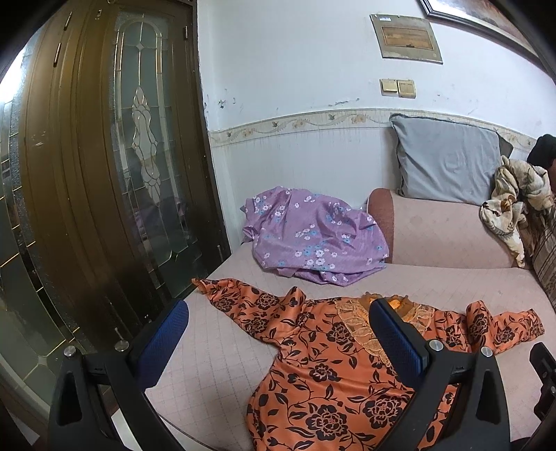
Q1. From this vantage point, how far off is the dark wooden door @ (104,173)? Give it in meters. Answer in a sentence.
A1. As far as I can tell, the dark wooden door @ (104,173) is 0.604 m from the camera.

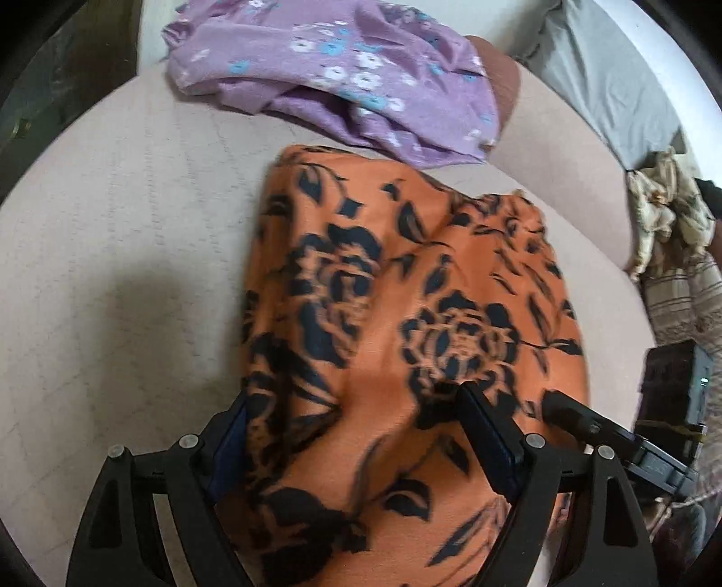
Q2. From this vantage point, how far off is the orange floral garment @ (406,361)? Give it in meters. Answer in a sentence.
A2. As far as I can tell, the orange floral garment @ (406,361) is 0.098 m from the camera.

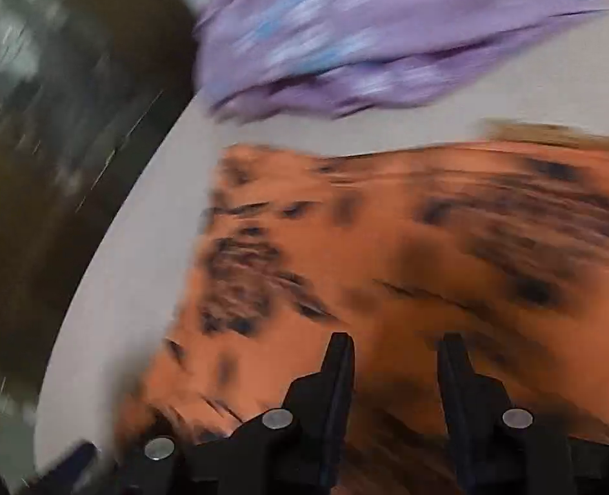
Q3. From this vantage point, how far off is the surface at (355,40)? Give it in meters. Answer in a sentence.
A3. As far as I can tell, the surface at (355,40) is 0.272 m from the camera.

